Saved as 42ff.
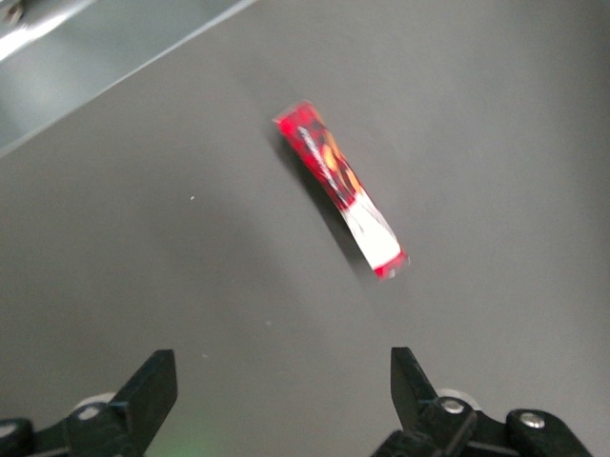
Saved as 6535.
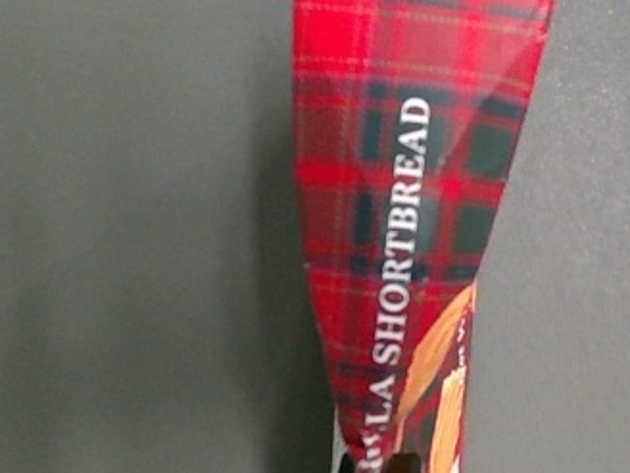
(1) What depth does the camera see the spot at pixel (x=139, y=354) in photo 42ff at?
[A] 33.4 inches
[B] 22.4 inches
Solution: [B] 22.4 inches
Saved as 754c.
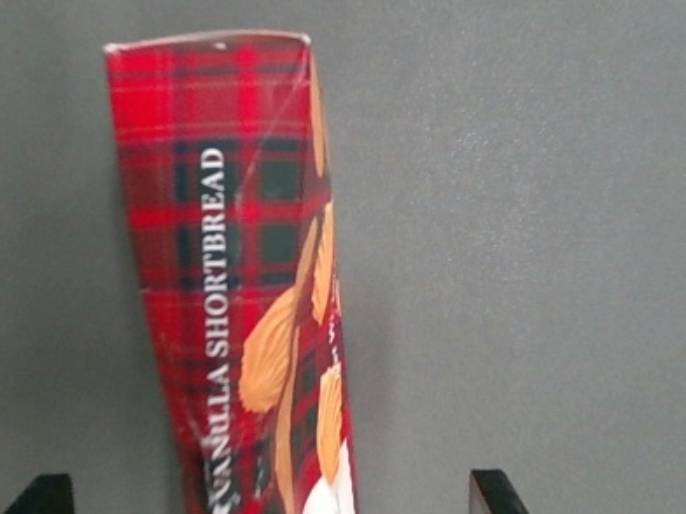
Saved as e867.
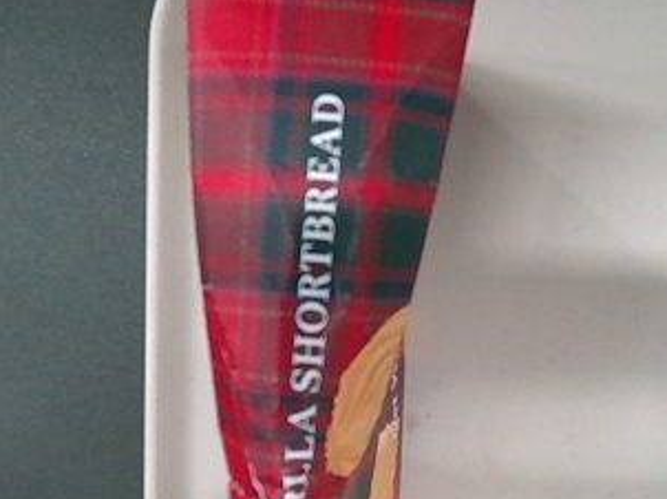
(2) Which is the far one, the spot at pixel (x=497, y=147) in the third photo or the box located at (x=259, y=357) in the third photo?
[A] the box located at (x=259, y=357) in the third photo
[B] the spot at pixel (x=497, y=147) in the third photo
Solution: [B] the spot at pixel (x=497, y=147) in the third photo
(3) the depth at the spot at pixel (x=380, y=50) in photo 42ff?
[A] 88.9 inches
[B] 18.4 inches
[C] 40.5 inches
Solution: [B] 18.4 inches
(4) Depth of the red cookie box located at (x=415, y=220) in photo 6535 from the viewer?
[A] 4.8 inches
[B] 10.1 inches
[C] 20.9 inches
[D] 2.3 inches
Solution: [A] 4.8 inches
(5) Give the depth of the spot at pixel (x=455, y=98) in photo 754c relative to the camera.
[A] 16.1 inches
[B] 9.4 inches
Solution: [B] 9.4 inches
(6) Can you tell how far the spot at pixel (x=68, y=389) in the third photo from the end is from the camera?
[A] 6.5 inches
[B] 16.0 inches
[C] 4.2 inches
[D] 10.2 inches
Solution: [D] 10.2 inches
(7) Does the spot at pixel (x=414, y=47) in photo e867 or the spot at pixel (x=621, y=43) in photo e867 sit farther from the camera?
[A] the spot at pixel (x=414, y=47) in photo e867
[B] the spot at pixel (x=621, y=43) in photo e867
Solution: [B] the spot at pixel (x=621, y=43) in photo e867
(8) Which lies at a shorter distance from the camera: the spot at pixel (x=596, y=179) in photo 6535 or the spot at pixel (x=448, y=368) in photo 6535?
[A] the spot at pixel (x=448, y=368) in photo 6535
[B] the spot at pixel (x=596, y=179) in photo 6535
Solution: [A] the spot at pixel (x=448, y=368) in photo 6535
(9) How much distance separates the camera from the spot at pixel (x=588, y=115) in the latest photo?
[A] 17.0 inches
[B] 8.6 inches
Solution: [B] 8.6 inches
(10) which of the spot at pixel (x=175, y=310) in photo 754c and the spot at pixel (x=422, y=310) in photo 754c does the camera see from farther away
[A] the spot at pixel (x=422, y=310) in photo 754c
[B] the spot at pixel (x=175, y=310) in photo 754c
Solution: [A] the spot at pixel (x=422, y=310) in photo 754c
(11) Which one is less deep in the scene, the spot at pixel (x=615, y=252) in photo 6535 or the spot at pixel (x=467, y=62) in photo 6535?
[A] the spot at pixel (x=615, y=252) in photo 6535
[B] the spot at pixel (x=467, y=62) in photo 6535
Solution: [B] the spot at pixel (x=467, y=62) in photo 6535
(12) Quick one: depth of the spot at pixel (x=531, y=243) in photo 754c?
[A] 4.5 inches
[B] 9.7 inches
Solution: [B] 9.7 inches
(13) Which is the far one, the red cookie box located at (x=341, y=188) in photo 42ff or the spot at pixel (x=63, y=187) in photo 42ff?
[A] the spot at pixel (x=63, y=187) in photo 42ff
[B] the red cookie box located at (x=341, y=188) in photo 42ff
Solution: [A] the spot at pixel (x=63, y=187) in photo 42ff
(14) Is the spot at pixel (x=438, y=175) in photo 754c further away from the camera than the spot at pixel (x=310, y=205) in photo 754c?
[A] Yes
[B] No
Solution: [A] Yes
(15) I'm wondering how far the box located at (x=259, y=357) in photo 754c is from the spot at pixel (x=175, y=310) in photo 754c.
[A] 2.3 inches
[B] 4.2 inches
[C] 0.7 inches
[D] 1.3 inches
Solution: [C] 0.7 inches
